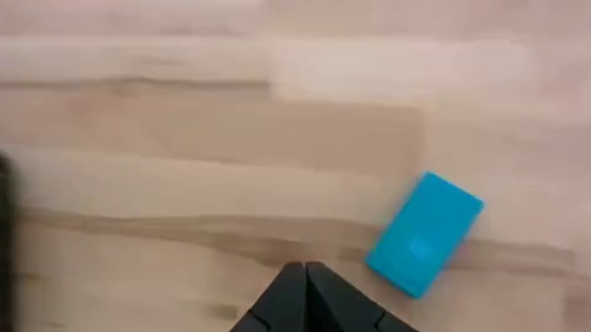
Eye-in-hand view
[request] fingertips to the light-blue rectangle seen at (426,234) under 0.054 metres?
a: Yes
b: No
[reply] b: No
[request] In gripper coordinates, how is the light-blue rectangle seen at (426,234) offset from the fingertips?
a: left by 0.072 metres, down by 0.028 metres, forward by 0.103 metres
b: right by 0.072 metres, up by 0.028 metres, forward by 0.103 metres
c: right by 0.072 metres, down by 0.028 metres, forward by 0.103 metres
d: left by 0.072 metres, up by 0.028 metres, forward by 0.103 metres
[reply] c: right by 0.072 metres, down by 0.028 metres, forward by 0.103 metres
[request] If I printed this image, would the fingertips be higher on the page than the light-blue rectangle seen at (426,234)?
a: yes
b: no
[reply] b: no
